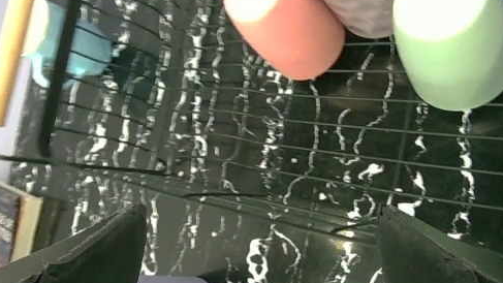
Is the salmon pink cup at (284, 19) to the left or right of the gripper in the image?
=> Right
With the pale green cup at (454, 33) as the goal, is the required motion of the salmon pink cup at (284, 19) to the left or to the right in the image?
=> Right
